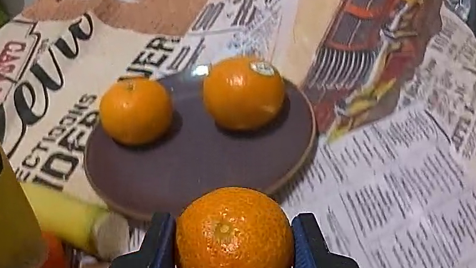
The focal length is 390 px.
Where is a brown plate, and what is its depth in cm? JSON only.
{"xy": [197, 158], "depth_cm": 31.6}
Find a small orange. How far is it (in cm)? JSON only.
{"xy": [232, 235], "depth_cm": 10.4}
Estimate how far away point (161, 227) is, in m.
0.107
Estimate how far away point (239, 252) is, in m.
0.101
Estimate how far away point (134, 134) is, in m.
0.318
